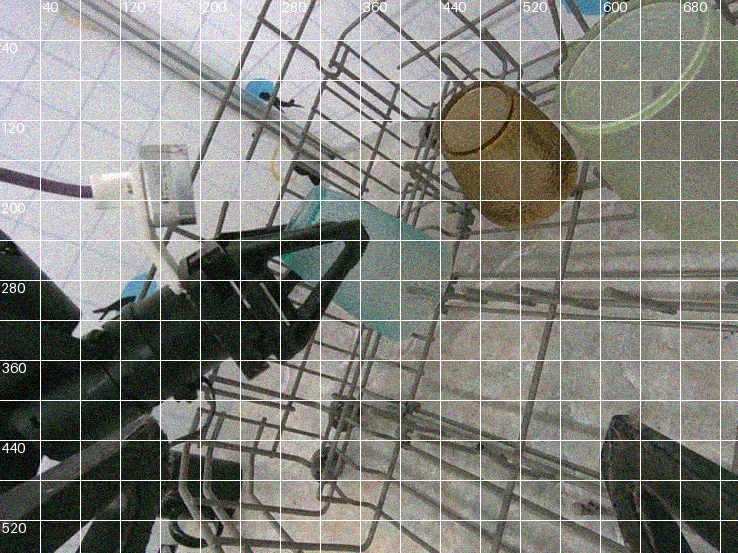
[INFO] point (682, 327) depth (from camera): 9.4 in
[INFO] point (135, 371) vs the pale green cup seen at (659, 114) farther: point (135, 371)
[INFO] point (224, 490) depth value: 23.0 in
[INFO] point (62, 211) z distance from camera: 25.7 in
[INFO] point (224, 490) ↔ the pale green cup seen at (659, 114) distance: 24.3 in
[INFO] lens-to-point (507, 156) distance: 10.1 in
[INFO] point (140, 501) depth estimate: 3.4 in
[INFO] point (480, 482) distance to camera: 12.8 in
